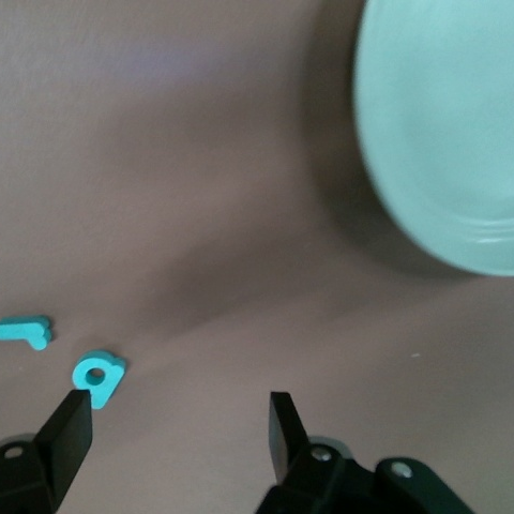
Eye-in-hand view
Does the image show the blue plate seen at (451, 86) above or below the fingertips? above
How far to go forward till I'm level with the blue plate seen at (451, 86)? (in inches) 1.5
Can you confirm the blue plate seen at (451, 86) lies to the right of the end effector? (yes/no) yes
